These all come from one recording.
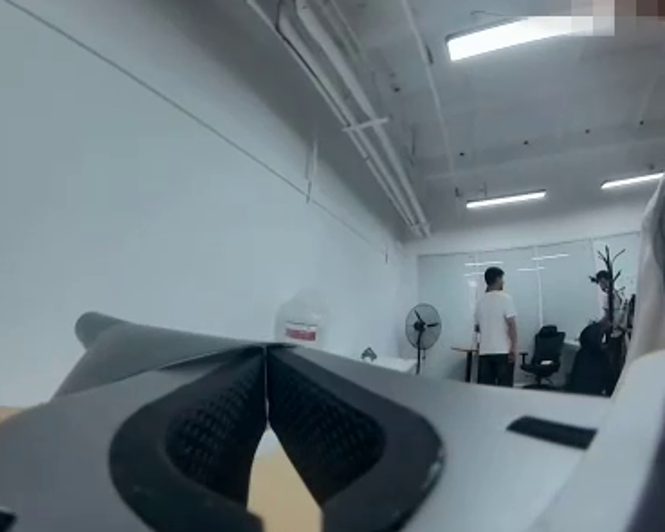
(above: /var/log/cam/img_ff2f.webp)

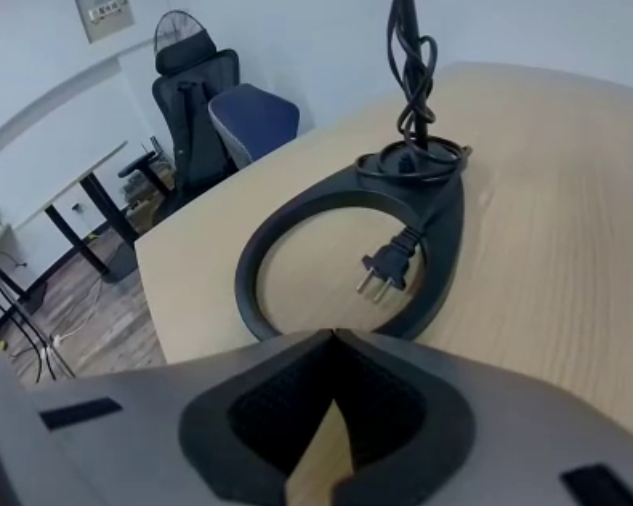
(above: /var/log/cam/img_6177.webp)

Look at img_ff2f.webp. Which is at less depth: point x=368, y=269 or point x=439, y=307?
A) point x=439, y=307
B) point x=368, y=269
B
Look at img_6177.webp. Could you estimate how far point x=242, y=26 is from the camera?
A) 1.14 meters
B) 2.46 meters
A
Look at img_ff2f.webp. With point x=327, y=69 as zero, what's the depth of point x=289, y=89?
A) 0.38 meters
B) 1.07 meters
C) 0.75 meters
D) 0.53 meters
A
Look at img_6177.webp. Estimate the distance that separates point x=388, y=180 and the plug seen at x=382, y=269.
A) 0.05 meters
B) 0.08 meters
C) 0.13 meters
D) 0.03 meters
B
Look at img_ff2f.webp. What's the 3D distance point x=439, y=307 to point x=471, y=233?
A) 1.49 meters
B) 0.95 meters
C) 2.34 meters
A
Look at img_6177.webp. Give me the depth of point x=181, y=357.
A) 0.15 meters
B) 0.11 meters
A
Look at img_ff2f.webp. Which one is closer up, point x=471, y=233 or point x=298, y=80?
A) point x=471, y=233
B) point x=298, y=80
B
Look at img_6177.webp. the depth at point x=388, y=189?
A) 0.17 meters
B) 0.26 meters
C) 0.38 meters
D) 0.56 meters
A
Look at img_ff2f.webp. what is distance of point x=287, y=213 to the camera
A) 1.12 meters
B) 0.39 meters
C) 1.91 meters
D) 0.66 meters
C
